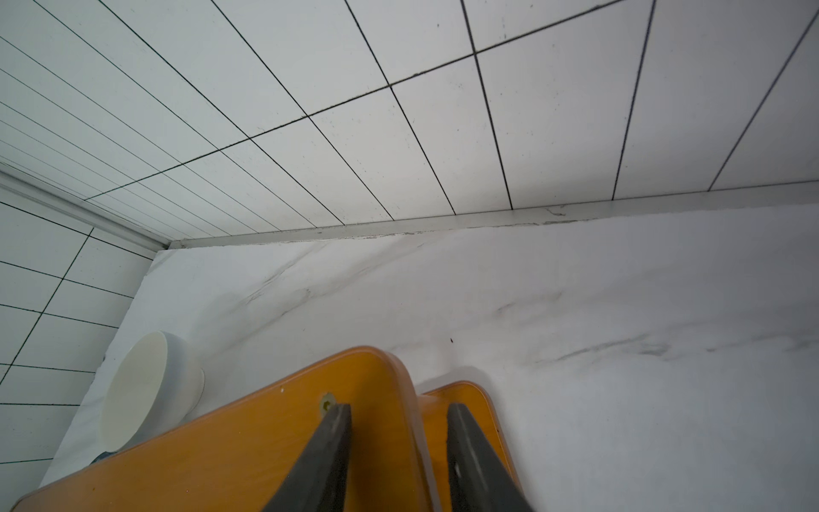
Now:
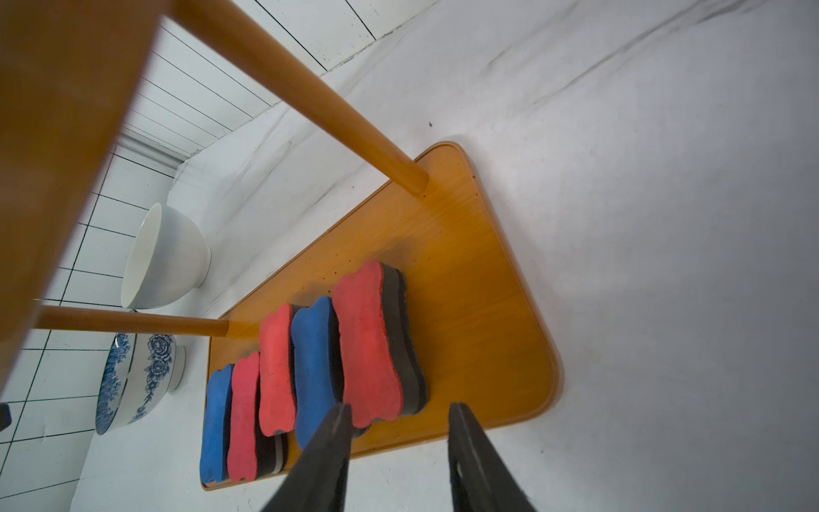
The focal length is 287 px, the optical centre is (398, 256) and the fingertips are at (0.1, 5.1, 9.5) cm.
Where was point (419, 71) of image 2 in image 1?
[439, 283]
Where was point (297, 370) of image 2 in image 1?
out of view
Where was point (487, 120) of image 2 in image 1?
[499, 359]
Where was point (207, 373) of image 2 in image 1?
out of view
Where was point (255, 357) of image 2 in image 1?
out of view
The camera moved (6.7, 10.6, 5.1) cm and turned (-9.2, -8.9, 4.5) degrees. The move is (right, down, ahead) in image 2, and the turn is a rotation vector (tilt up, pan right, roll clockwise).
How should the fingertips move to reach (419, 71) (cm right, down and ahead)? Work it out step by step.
Match in image 1: (439, 283)
Lens distortion: small, but non-square pixels can throw off triangulation
Depth by eye ~ 21.9 cm
Right of the camera ~ 1.6 cm
Down from the camera ~ -13.1 cm
From the fingertips = (right, down, depth) - fingertips = (1.6, -13.1, 21.9) - (0.1, 5.1, 9.5) = (1.5, -18.2, 12.4) cm
Would closing now pinch that exact spot? no
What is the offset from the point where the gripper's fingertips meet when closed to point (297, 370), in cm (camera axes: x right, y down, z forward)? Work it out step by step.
Match in image 1: out of view, so can't triangulate
Depth by eye ~ 16.4 cm
Right of the camera ~ -5.8 cm
Down from the camera ~ 6.1 cm
From the fingertips = (right, down, depth) - fingertips = (-5.8, 6.1, 16.4) - (0.1, 5.1, 9.5) = (-5.9, 1.0, 6.9) cm
Would closing now pinch that exact spot? no
